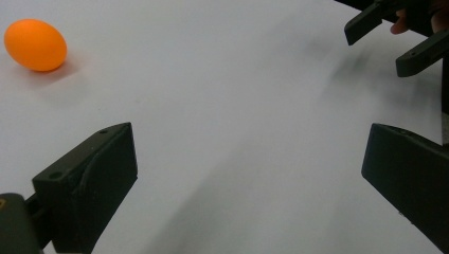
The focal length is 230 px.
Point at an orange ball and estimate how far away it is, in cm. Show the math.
Pixel: (35, 42)
Endpoints: (35, 19), (35, 70)
Span in the image = 70 - 19 = 51 px
Actual span ≈ 4.0 cm
Distance from the camera = focal length × actual span / span in the image = 230 × 4.0 / 51 = 18.0 cm
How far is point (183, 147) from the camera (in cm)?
17.4
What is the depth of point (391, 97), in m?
0.26
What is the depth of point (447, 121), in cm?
24.5
